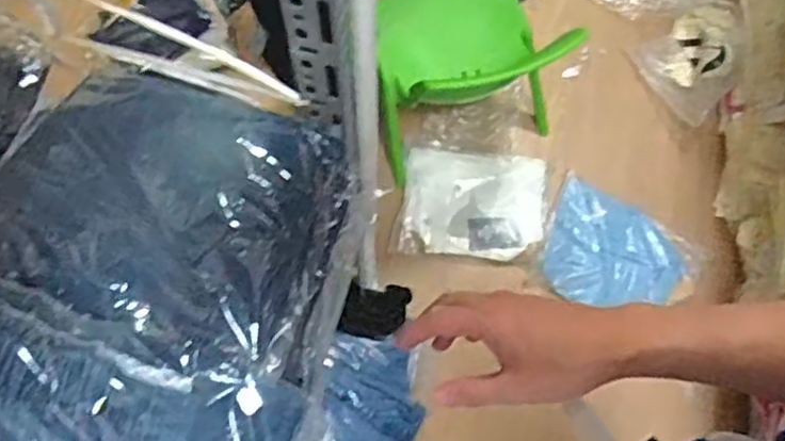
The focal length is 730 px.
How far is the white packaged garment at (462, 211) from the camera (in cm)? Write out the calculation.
Opposite edges: (402, 205), (545, 205)
Actual size ~ 29.0 cm
Size in the image = 545 - 402 = 143 px
Distance from the camera = focal length * actual size / size in the image = 730 * 29.0 / 143 = 148.0 cm
